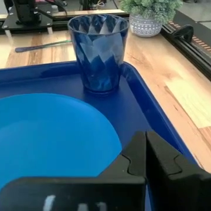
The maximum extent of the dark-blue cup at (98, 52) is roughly 126 millimetres.
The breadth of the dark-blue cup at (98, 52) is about 73 millimetres.
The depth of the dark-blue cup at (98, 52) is 277 millimetres.
